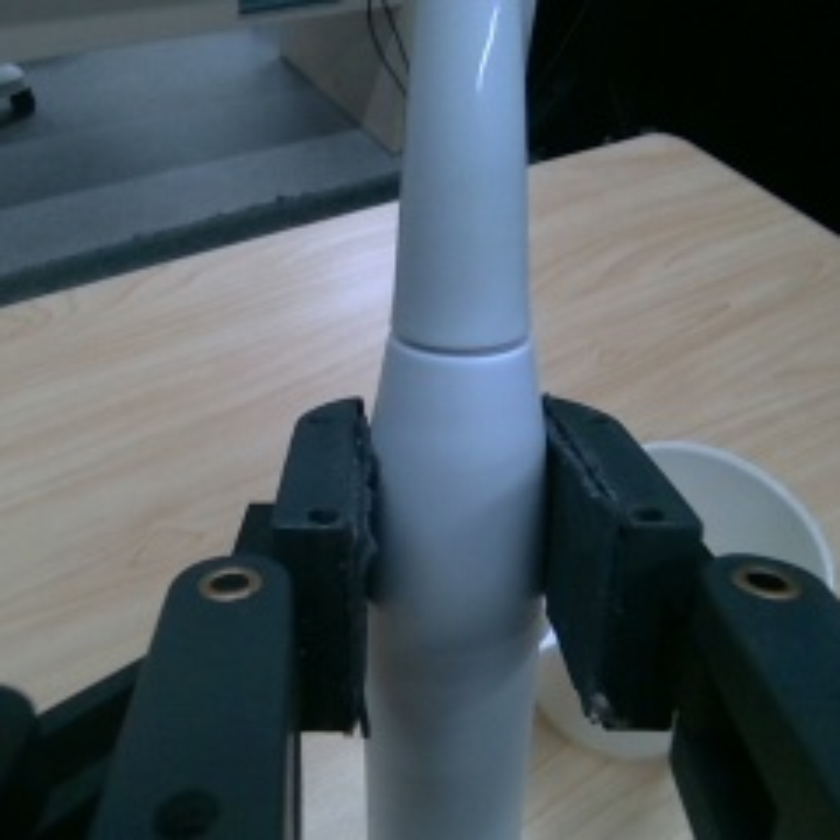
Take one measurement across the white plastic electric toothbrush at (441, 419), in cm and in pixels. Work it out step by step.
True size ≈ 2.1 cm
Endpoints: (372, 418), (540, 421)
Apparent size = √((540 - 372)² + (421 - 418)²) = 168 px
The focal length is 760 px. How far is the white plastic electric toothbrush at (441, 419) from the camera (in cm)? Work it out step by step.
Depth = focal length × true size / apparent size = 760 × 2.1 / 168 = 9.5 cm
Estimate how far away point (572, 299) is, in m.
0.459
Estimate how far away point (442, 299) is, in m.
0.088
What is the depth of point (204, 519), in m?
0.335
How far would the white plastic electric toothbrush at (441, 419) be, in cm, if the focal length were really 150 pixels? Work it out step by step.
Depth = focal length × true size / apparent size = 150 × 2.1 / 168 = 1.9 cm
